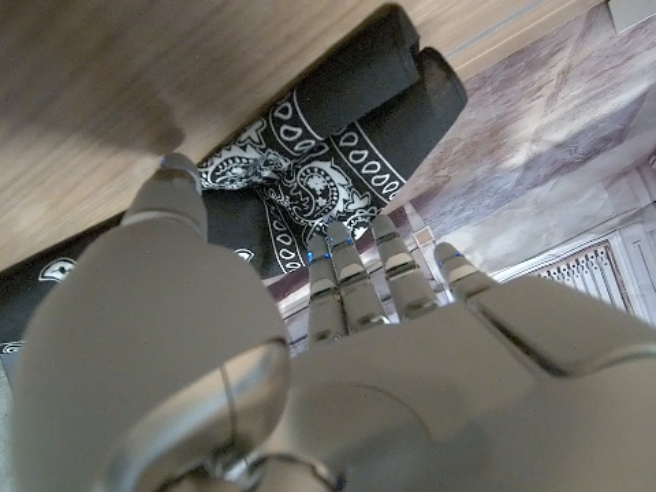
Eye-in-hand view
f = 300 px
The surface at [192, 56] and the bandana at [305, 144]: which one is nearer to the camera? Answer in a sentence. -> That's the surface at [192, 56].
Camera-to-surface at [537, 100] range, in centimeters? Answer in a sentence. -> It's 46.7 centimeters away.
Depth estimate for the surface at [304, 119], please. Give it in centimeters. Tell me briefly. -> Roughly 13.8 centimeters from the viewpoint.
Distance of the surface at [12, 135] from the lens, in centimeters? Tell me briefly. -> Around 7.3 centimeters.
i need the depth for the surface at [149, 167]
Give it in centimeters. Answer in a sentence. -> The depth is 13.9 centimeters.
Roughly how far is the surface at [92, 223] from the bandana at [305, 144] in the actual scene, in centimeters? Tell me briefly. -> Best guess: 13.0 centimeters.
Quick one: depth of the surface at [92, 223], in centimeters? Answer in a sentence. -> The surface at [92, 223] sits about 17.0 centimeters away.
